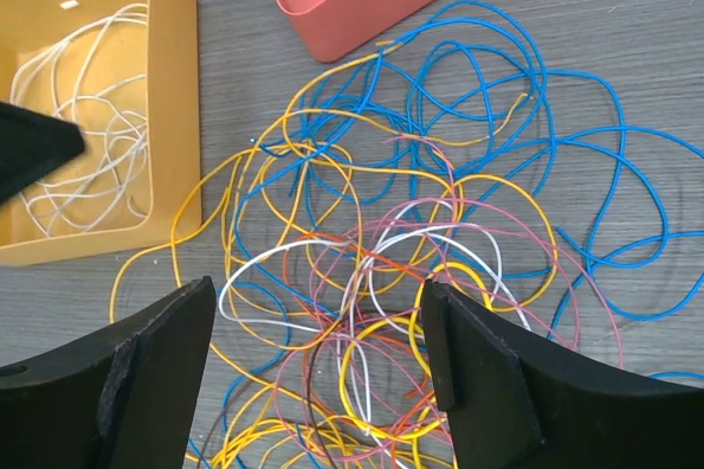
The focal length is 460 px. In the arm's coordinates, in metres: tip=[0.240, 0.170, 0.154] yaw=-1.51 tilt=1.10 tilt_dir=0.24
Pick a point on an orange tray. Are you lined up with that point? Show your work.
Orange tray: pixel (337, 8)
Going straight down, the gripper lands at: (389, 312)
Offset right in the picture ≈ -0.021 m
Offset up in the picture ≈ 0.173 m
Picture right, in the arm's axes = (cos(yaw), sin(yaw)) = (cos(-1.51), sin(-1.51)) = (0.061, -0.998)
Picture up, in the arm's axes = (-sin(yaw), cos(yaw)) = (0.998, 0.061)
Move = offset right × picture right + offset up × picture up = -0.021 × (0.061, -0.998) + 0.173 × (0.998, 0.061) = (0.171, 0.032) m
Goal = tip + move = (0.240, 0.170) + (0.171, 0.032) = (0.411, 0.202) m
Distance to move = √(0.171² + 0.032²) = 0.174 m
Lined up (within 0.02 m)? 0.174 ≥ 0.02, so no
